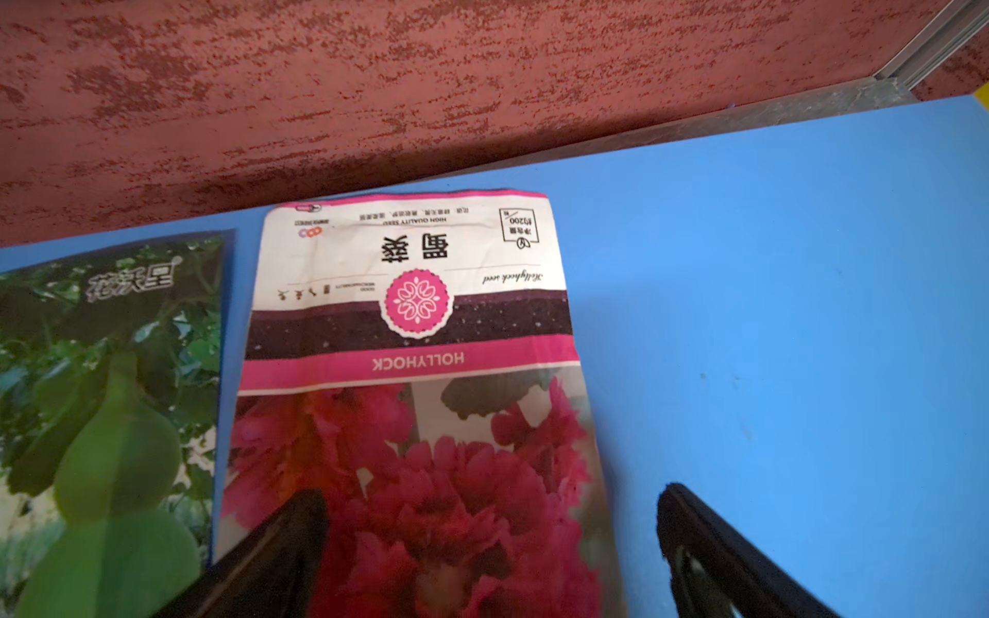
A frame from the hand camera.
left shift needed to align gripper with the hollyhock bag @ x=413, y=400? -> yes
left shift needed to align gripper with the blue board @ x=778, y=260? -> no
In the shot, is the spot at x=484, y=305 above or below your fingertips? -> above
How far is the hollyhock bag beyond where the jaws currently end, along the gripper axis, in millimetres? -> 25 mm
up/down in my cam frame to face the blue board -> up
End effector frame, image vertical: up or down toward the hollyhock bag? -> up
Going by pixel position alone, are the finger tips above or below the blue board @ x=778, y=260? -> below
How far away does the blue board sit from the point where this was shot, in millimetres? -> 141 mm
